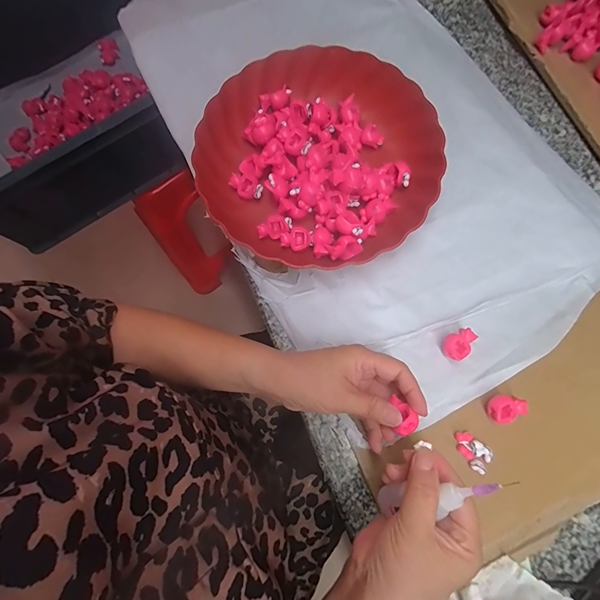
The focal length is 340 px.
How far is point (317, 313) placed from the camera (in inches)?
13.55

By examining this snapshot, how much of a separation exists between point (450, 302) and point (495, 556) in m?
0.231

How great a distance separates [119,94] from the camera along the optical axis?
26.57 inches

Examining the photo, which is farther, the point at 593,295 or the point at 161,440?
the point at 593,295

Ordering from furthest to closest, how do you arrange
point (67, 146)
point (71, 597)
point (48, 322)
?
point (67, 146)
point (48, 322)
point (71, 597)

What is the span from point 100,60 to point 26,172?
39.0 cm

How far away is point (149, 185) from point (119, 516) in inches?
24.88

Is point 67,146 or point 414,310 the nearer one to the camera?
point 414,310

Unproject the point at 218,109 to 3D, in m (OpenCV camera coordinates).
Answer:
(-0.086, -0.200, 0.357)

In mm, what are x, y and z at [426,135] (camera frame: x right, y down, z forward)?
(129, -168, 347)

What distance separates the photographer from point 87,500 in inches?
6.06

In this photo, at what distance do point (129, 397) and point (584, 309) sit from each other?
1.371 ft

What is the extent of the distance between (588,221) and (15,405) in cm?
50.3

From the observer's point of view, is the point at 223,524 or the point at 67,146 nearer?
the point at 223,524

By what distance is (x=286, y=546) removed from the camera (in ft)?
0.894

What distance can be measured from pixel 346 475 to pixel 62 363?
25.8 cm

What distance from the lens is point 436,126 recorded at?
1.115 ft

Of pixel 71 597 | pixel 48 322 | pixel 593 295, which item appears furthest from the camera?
pixel 593 295

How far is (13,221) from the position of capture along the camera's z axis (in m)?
0.566

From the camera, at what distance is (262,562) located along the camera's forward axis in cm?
23.1

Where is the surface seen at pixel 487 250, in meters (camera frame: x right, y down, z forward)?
(0.195, -0.052, 0.354)

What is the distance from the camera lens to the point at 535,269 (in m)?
0.346

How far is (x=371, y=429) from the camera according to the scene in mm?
295
